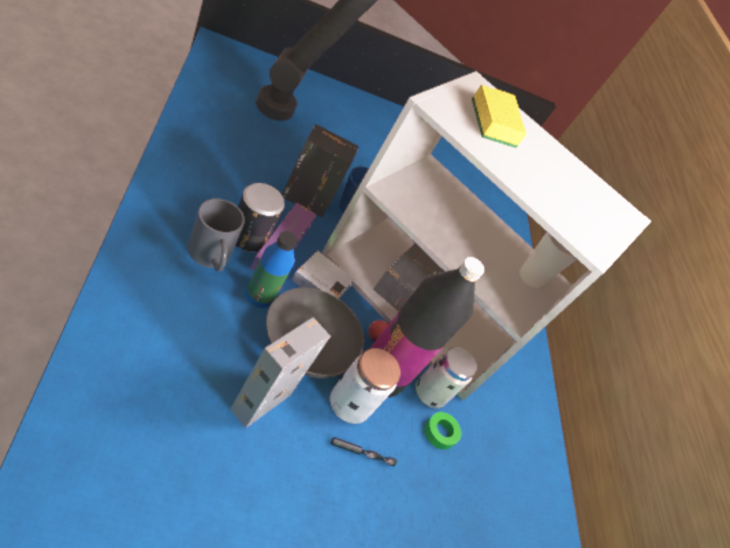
Of the box at (279, 371) and the jar at (446, 377), the one with the larger depth is the jar.
The distance of the can at (259, 215) from the box at (279, 371) is about 0.343m.
The can at (259, 215) appears at a camera distance of 1.108m.
The camera is separated from point (275, 294) by 1.104m.
Of the two, the mug at (211, 241) and point (37, 332), the farther is point (37, 332).
Point (283, 145) has a depth from the camera of 1.403m.
From the camera's viewpoint, the farther of point (453, 384) and point (342, 263) is point (342, 263).
